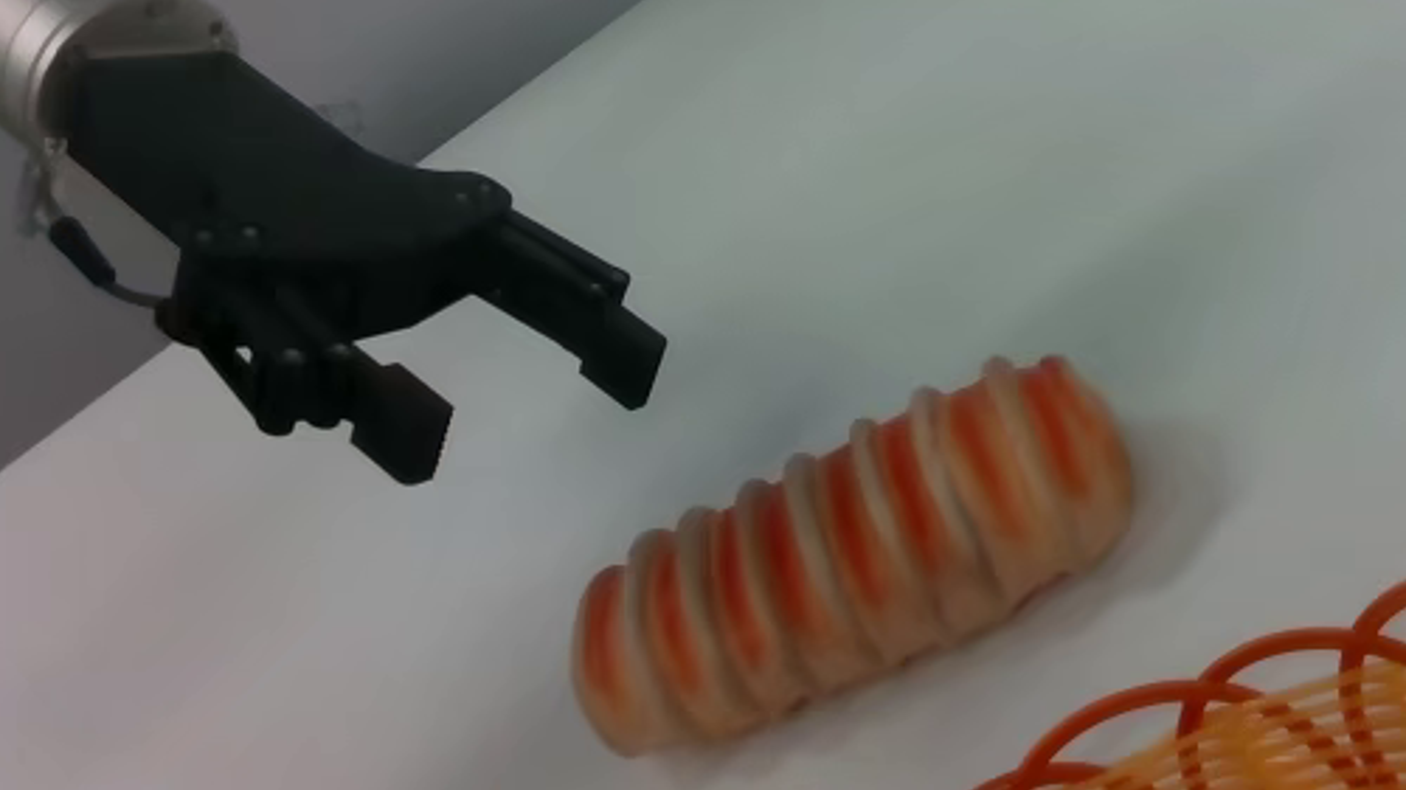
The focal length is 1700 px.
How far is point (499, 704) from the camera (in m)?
0.478
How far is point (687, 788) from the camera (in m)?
0.413
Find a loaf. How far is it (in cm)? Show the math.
Location: (856, 546)
Edges: (580, 699), (1120, 429)
Span in pixels = sqrt((1120 - 580)^2 + (699 - 429)^2) = 604 px
Physical span ≈ 14.5 cm
Distance from the camera = focal length * physical span / span in pixels = 1700 * 14.5 / 604 = 40.8 cm
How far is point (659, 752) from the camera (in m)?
0.429
